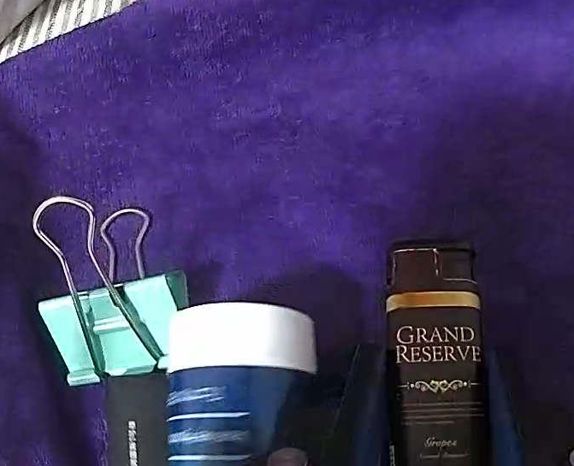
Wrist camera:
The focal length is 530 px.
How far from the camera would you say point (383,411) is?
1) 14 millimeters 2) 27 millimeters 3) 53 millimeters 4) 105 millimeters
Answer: 4
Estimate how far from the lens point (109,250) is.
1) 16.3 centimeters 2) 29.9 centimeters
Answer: 1
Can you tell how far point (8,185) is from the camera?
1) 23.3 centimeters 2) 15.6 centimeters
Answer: 2
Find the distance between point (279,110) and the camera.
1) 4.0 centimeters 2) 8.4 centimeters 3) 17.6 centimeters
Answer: 3
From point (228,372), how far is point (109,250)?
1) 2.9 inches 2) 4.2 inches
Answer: 1
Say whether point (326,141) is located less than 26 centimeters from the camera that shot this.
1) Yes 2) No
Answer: 1
